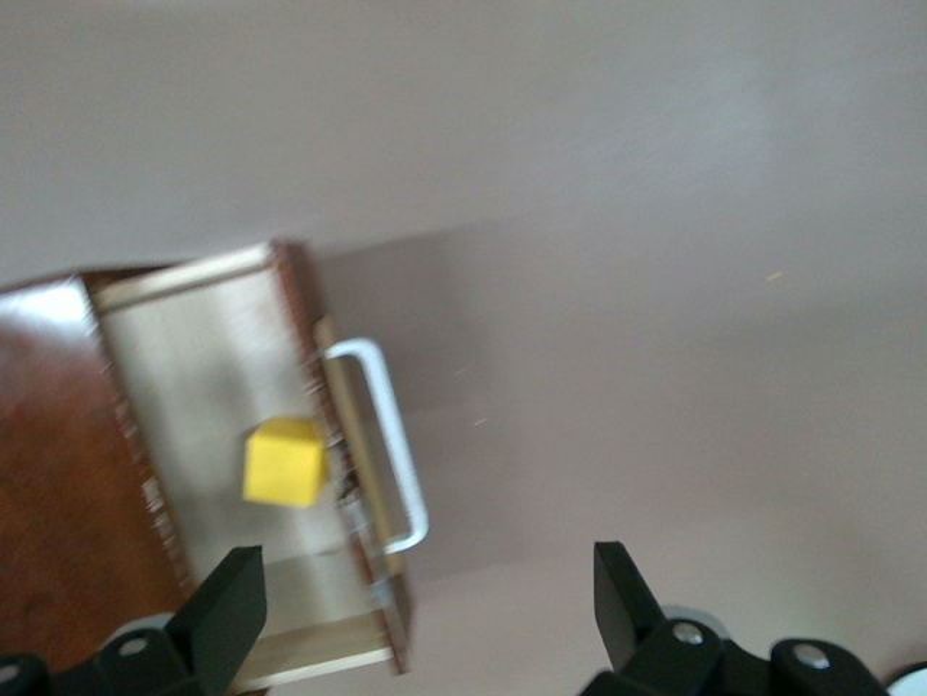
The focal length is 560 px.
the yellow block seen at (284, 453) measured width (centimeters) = 5.9
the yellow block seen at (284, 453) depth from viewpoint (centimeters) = 40.5
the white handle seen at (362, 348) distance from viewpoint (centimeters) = 41.9
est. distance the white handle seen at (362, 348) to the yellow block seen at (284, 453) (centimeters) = 9.4
